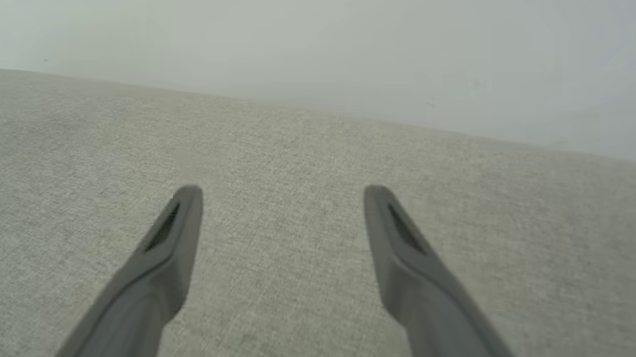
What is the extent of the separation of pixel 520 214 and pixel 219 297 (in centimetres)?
15.1

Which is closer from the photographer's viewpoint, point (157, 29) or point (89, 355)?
point (89, 355)

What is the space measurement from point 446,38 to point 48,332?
41.8 cm

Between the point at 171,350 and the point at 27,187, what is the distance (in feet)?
0.511

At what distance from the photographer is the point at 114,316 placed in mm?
68

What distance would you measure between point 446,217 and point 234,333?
11.6cm

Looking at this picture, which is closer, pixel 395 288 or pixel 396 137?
pixel 395 288

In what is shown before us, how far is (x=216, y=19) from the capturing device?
0.502 meters

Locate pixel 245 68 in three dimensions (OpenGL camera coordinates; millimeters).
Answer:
(-96, 146, -527)

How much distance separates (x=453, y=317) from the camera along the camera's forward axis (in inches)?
2.87

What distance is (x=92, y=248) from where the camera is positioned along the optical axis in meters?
0.186

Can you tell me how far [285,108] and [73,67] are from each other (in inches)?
20.39

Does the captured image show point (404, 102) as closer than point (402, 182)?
No

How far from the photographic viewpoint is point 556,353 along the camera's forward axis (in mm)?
148

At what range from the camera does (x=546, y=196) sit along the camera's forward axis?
226 millimetres

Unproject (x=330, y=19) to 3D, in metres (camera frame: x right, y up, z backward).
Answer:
(0.014, 0.179, -0.454)

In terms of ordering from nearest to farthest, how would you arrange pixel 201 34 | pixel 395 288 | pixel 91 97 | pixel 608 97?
pixel 395 288 < pixel 91 97 < pixel 608 97 < pixel 201 34

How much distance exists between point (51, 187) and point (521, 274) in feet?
0.821

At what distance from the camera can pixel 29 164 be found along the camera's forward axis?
24.7 centimetres

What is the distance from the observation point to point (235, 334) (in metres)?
0.151

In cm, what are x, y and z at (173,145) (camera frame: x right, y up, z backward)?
(-9.8, 2.3, -26.7)

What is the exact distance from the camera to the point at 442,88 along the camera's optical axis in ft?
1.499

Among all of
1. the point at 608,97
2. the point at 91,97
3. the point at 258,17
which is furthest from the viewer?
the point at 258,17
